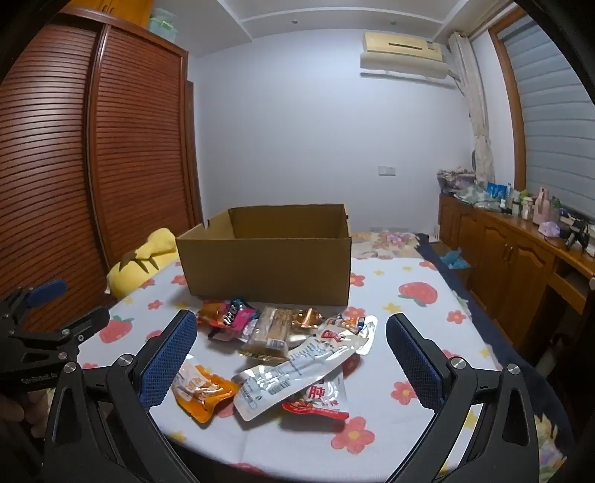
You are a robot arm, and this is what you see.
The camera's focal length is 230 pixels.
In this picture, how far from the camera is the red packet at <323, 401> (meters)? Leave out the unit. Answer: 0.198
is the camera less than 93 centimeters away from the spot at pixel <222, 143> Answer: no
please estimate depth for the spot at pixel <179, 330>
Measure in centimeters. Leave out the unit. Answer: 8.3
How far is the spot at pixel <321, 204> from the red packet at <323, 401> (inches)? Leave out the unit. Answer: 16.7
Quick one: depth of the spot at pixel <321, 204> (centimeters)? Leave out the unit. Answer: 53.2
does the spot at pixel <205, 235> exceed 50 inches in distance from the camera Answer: no
